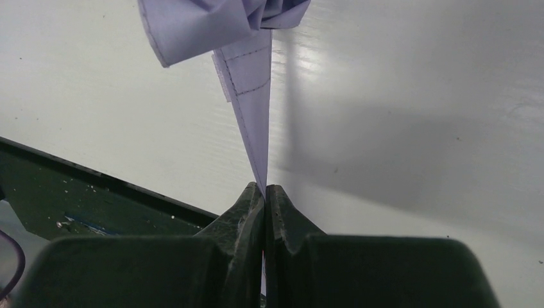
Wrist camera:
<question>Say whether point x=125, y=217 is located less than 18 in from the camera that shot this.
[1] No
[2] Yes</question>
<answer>[2]</answer>
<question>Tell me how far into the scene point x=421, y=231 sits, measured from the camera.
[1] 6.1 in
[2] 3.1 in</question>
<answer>[1]</answer>
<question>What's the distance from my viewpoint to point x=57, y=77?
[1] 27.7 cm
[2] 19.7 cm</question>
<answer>[2]</answer>
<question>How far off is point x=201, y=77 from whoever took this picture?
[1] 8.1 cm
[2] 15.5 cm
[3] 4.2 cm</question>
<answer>[2]</answer>
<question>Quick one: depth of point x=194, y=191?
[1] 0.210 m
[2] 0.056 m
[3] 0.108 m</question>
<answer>[1]</answer>
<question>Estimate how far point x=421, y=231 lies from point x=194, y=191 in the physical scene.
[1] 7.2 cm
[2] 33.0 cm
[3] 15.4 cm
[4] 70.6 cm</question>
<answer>[3]</answer>
